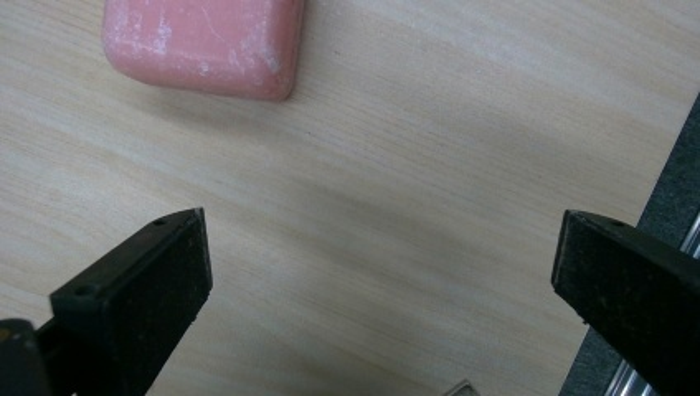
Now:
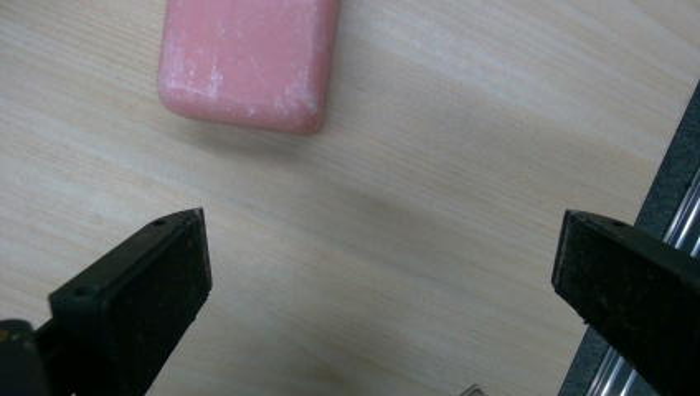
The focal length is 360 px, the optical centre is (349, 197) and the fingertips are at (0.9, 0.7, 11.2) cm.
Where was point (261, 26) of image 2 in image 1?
out of view
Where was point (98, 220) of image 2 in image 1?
[57, 196]
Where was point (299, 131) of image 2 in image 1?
[261, 93]
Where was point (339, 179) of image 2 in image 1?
[313, 151]
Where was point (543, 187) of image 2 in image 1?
[543, 161]
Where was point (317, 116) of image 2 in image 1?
[280, 75]
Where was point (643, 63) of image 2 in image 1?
[658, 18]
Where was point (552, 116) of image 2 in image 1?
[552, 80]
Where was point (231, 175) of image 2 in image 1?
[197, 148]
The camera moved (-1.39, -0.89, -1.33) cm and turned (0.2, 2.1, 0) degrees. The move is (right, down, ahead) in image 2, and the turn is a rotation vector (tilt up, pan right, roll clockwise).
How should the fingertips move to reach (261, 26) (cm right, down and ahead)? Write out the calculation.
Same point in image 1: out of view, so can't triangulate
Estimated depth ~ 11.0 cm
Right of the camera = (x - centre x) * depth / focal length = (261 - 349) * 11.0 / 360 = -2.7 cm
Down from the camera = (y - centre y) * depth / focal length = (26 - 197) * 11.0 / 360 = -5.2 cm
From the fingertips = (right, down, depth) - fingertips = (-2.7, -5.2, 11.0) - (0.9, 0.7, 11.2) = (-3.6, -5.9, -0.2) cm
Between the fingers? no
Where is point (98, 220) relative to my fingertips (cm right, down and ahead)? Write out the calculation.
Same point in image 1: (57, 196)
Lens distortion: small
Without the rotation = (57, 196) rotated by (-0.2, -2.1, 0) degrees = (34, 197)
Shift in x = 34 - 98 = -64 px
Pixels from centre = 34 - 349 = -315 px
Depth = (focal length * move right - pixels from centre * move ahead) / shift = (360 * (-1.39) - (-315) * (-1.33)) / (-64) = (-500.4 - 418.95) / (-64) = -919.35 / (-64) = 14.4 cm
Right of the camera = (x - centre x) * depth / focal length = (98 - 349) * 14.4 / 360 = -10.0 cm
Down from the camera = (y - centre y) * depth / focal length = (220 - 197) * 14.4 / 360 = 0.9 cm
From the fingertips = (right, down, depth) - fingertips = (-10.0, 0.9, 14.4) - (0.9, 0.7, 11.2) = (-10.9, 0.2, 3.2) cm
Between the fingers? no
